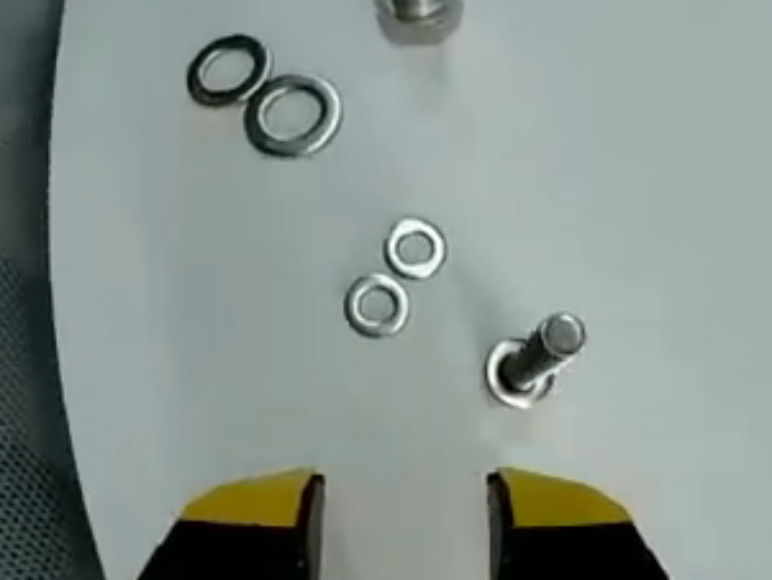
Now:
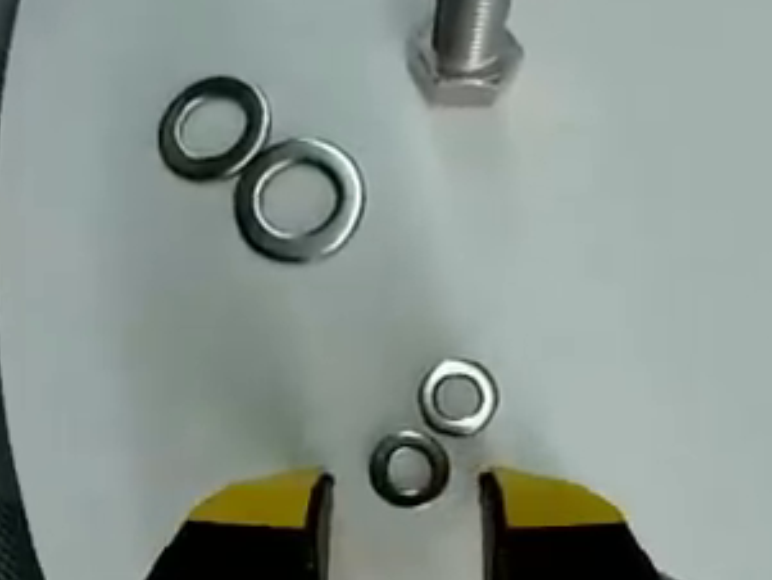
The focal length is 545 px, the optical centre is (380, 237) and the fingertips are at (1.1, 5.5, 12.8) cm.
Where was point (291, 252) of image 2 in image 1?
[286, 149]
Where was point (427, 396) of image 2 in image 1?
[391, 250]
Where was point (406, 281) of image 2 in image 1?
[375, 168]
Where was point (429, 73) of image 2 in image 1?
[391, 21]
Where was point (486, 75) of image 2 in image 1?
[431, 19]
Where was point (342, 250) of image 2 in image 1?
[325, 147]
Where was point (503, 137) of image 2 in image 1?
[451, 69]
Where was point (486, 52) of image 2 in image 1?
[429, 1]
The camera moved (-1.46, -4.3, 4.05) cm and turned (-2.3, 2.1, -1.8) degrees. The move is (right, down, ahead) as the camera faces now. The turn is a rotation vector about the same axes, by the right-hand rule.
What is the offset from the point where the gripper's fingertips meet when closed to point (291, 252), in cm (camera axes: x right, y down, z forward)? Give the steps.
Same point in image 1: (286, 149)
Lens distortion: small
Without the rotation = (286, 149) rotated by (2.3, -2.1, 1.8) degrees = (268, 122)
Parallax in y = 122 - 252 = -130 px
Pixels from centre = 122 - 237 = -115 px
Depth = (focal length * move down - pixels from centre * move ahead) / parallax = (545 * (-4.3) - (-115) * 4.05) / (-130) = (-2343.5 - (-465.75)) / (-130) = -1877.75 / (-130) = 14.4 cm
Right of the camera = (x - centre x) * depth / focal length = (291 - 380) * 14.4 / 545 = -2.4 cm
Down from the camera = (y - centre y) * depth / focal length = (252 - 237) * 14.4 / 545 = 0.4 cm
From the fingertips = (right, down, depth) - fingertips = (-2.4, 0.4, 14.4) - (1.1, 5.5, 12.8) = (-3.5, -5.1, 1.6) cm
Between the fingers? no
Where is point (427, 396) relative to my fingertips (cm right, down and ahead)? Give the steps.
Same point in image 1: (391, 250)
Lens distortion: small
Without the rotation = (391, 250) rotated by (2.3, -2.1, 1.8) degrees = (371, 228)
Parallax in y = 228 - 396 = -168 px
Pixels from centre = 228 - 237 = -9 px
Depth = (focal length * move down - pixels from centre * move ahead) / parallax = (545 * (-4.3) - (-9) * 4.05) / (-168) = (-2343.5 - (-36.45)) / (-168) = -2307.05 / (-168) = 13.7 cm
Right of the camera = (x - centre x) * depth / focal length = (427 - 380) * 13.7 / 545 = 1.2 cm
Down from the camera = (y - centre y) * depth / focal length = (396 - 237) * 13.7 / 545 = 4.0 cm
From the fingertips = (right, down, depth) - fingertips = (1.2, 4.0, 13.7) - (1.1, 5.5, 12.8) = (0.1, -1.5, 0.9) cm
Between the fingers? maybe
